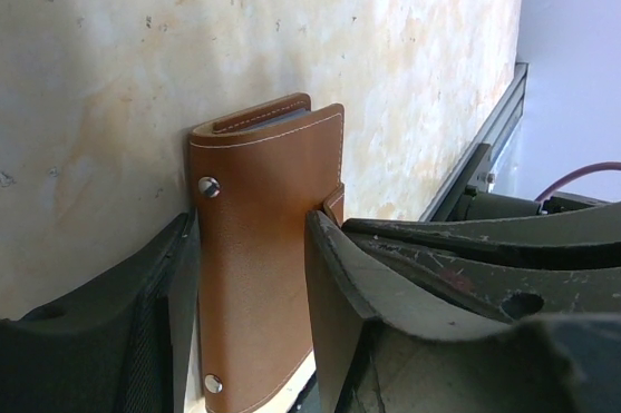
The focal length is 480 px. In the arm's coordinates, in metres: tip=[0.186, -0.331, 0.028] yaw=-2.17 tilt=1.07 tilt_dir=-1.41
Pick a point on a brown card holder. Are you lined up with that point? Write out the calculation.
Brown card holder: at (265, 154)
Where the gripper would land if it went straight down: (238, 220)
Gap right in the picture ~ 0.009 m
Gap up in the picture ~ 0.021 m
Picture right, in the arm's axes = (cos(yaw), sin(yaw)) = (cos(-2.17), sin(-2.17)) = (-0.564, -0.826)
Picture up, in the arm's axes = (-sin(yaw), cos(yaw)) = (0.826, -0.564)
Move = gap right * picture right + gap up * picture up = 0.009 * (-0.564, -0.826) + 0.021 * (0.826, -0.564) = (0.012, -0.019) m
Goal = tip + move = (0.186, -0.331) + (0.012, -0.019) = (0.198, -0.350) m
Distance to move = sqrt(0.012**2 + (-0.019)**2) = 0.022 m
Lined up (within 0.02 m)? 0.022 >= 0.02, so no
